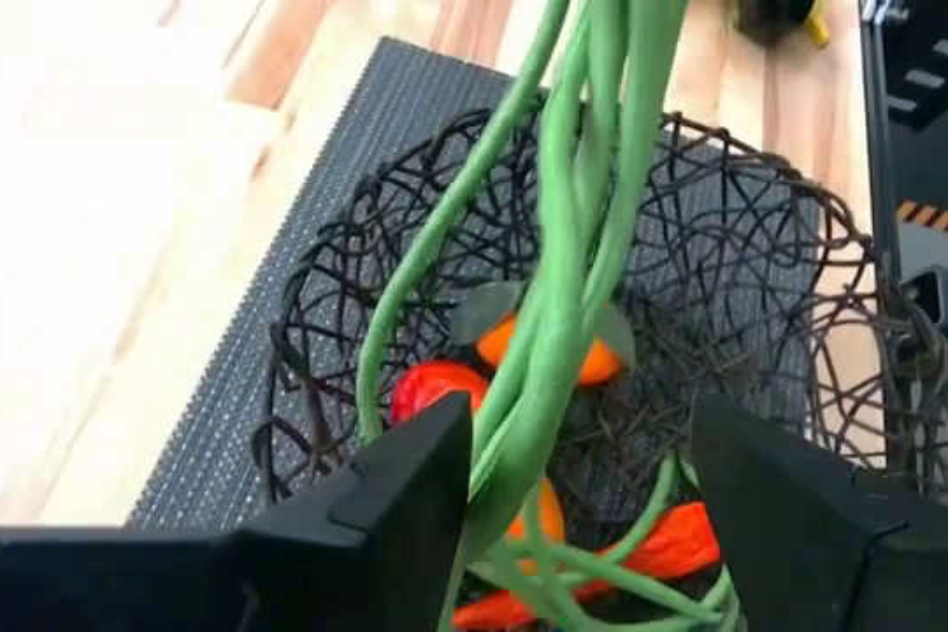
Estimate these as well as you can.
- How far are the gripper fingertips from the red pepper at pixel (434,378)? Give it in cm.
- 18.3 centimetres
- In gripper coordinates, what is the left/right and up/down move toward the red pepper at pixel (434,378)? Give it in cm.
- left 6.3 centimetres, down 6.7 centimetres
